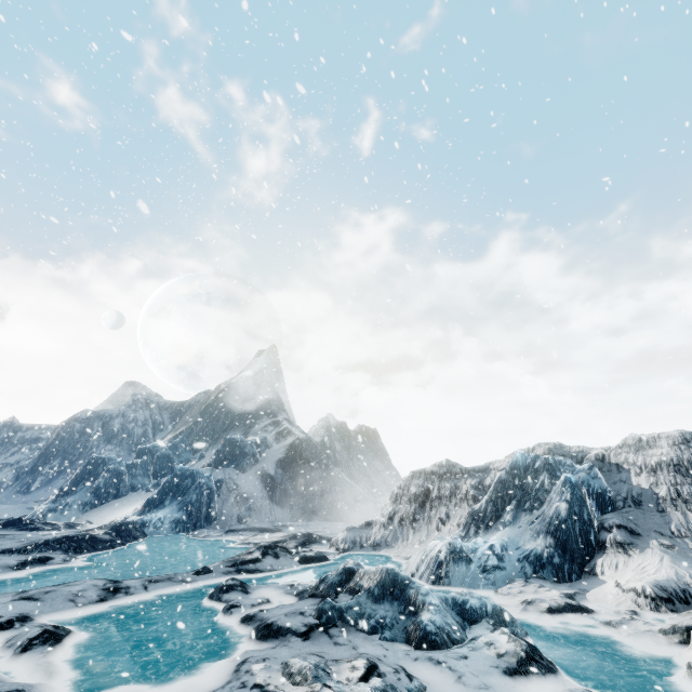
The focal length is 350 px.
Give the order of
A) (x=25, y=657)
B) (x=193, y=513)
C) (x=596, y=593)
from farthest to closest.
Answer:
(x=193, y=513) → (x=596, y=593) → (x=25, y=657)

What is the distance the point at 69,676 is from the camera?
633 centimetres

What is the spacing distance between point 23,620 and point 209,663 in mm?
5608

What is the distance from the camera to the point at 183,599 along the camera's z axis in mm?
11375

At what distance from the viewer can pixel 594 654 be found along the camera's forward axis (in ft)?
24.7

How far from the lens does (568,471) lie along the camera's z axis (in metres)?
17.4

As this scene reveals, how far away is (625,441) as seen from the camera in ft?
58.8

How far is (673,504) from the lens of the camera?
44.9 feet

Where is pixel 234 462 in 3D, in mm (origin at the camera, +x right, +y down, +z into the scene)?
(-13999, 14540, 43281)

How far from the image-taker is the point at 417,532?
805 inches

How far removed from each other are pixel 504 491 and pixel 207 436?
50.4 m

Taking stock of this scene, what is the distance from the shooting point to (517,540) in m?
14.3

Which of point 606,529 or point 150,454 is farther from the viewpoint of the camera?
point 150,454

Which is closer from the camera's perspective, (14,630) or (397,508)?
(14,630)

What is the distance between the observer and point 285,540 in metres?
22.5

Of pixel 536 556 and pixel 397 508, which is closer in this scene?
pixel 536 556

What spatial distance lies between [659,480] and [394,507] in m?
13.9

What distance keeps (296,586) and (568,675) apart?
7.90m

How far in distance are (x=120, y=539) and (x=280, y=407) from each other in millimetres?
39102

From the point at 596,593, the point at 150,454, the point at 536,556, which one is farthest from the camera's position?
the point at 150,454

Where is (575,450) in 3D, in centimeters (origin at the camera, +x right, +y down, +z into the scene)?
(1373, 623, 2067)

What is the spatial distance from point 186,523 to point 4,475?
226 ft

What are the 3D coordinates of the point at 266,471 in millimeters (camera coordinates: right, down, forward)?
(-9704, 15382, 42250)
